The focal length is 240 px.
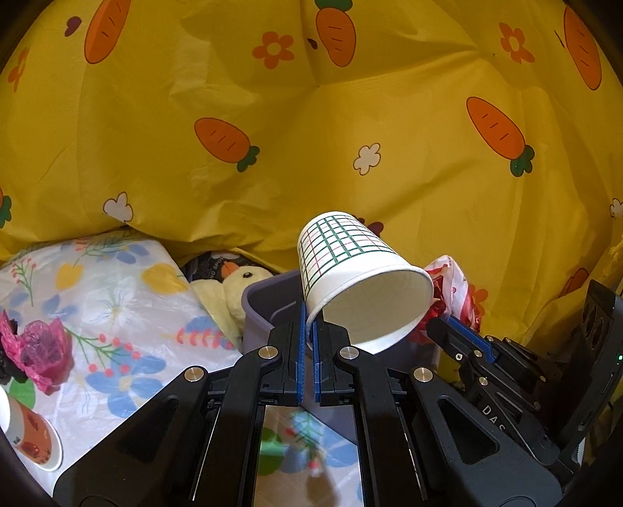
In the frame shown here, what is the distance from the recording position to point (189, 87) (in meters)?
0.330

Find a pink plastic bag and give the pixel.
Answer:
(39, 351)

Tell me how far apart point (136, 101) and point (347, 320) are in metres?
0.437

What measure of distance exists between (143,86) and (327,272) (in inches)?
16.92

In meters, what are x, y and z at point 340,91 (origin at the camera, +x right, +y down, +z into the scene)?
(0.072, -0.348, 0.440)

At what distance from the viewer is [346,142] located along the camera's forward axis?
46.4 cm

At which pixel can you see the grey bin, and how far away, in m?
[259, 300], 0.292 m

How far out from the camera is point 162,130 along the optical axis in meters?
0.336

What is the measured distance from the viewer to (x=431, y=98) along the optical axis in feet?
1.106

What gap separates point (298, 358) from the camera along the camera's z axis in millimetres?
81

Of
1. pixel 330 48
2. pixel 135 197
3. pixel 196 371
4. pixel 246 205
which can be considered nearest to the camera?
pixel 196 371

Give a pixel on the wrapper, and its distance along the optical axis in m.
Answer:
(452,289), 0.167 m

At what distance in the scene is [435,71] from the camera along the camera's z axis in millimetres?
307

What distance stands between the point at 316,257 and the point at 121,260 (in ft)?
1.166

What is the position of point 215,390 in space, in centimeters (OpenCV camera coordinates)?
(-3.2, 4.9, 6.6)

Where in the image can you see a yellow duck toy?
(238, 285)

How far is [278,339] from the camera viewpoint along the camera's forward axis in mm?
91

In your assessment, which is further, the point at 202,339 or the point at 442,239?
the point at 442,239

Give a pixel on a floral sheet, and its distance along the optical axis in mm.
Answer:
(109, 296), 243 mm

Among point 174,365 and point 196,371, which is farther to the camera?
point 174,365

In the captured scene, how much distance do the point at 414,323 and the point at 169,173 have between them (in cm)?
46.3

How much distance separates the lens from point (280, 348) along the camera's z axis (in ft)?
0.281

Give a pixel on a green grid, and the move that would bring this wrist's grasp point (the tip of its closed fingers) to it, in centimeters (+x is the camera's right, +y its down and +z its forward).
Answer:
(351,269), offset (1.9, -2.5, -2.5)
